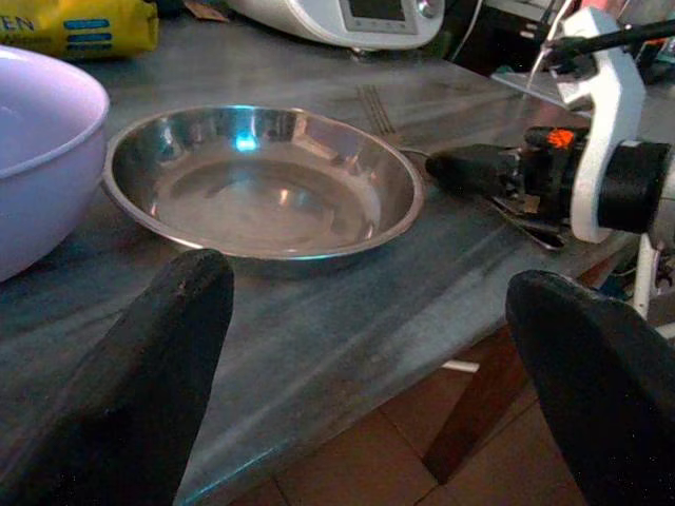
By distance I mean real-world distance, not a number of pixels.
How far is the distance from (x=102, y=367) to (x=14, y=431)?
93 mm

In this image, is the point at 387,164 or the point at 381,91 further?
the point at 381,91

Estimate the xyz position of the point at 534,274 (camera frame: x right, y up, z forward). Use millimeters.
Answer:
(44, -5, 96)

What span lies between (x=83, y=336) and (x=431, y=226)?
18.1 cm

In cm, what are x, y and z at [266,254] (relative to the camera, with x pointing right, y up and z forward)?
(-2.9, -0.1, 16.6)

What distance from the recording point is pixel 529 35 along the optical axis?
72.9 centimetres

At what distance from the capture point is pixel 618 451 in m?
0.07

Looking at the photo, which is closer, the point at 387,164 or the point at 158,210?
the point at 158,210

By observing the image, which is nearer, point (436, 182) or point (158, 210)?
point (158, 210)

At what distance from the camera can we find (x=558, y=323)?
82mm

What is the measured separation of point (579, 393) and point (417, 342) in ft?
0.35

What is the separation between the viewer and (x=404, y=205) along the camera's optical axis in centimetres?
22.9

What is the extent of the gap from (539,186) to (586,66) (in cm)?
6.2

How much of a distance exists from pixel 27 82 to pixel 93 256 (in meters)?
0.08

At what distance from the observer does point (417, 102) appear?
0.44 meters

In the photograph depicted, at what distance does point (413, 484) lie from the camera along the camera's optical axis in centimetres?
83.2

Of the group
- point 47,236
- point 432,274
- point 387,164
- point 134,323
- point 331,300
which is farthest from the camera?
point 387,164

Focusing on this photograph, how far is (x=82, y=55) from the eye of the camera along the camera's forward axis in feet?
1.11

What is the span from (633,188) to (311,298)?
16.2cm

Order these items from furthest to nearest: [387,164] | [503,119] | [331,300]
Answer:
[503,119], [387,164], [331,300]

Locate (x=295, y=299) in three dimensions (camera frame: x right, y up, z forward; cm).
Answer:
(-2.0, -2.1, 18.4)

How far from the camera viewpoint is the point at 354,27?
520mm

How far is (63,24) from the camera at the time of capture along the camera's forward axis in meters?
0.31
